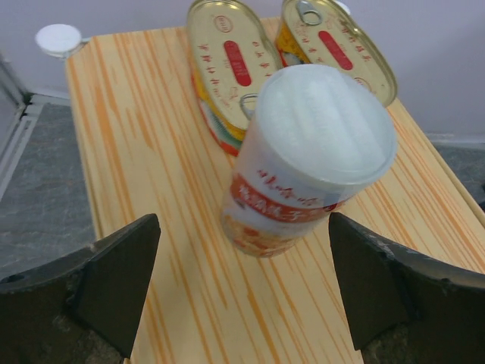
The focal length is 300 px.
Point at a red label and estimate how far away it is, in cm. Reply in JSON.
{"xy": [241, 73], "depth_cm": 24.0}
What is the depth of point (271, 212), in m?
0.150
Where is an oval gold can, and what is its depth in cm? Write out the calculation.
Position in the image: (319, 33)
Edges: (281, 21), (388, 65)
Apparent size = sqrt((388 - 281)^2 + (65 - 21)^2) = 116 px
Real size ≈ 10.7 cm
Depth = focal length * real size / apparent size = 300 * 10.7 / 116 = 27.7 cm
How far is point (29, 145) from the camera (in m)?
0.564
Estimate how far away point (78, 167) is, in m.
0.557
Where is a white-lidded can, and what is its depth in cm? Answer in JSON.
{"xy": [320, 142], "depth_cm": 12.0}
